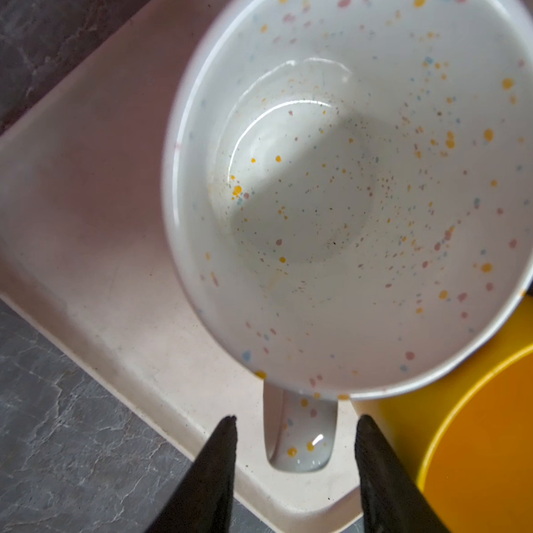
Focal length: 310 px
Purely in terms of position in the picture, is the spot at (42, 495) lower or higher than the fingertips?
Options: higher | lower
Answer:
lower
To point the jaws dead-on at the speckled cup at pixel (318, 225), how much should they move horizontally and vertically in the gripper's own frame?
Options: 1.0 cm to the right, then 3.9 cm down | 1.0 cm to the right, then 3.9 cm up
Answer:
1.0 cm to the right, then 3.9 cm up
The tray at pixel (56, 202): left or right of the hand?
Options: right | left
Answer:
left
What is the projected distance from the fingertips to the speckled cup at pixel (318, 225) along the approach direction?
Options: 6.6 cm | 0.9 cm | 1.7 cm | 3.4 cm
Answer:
6.6 cm
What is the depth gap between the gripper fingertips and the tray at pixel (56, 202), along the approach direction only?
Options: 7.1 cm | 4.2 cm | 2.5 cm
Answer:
7.1 cm
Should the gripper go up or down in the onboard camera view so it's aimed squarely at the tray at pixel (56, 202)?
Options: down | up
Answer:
up
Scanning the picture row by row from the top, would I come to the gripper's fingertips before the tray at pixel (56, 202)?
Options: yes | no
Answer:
no
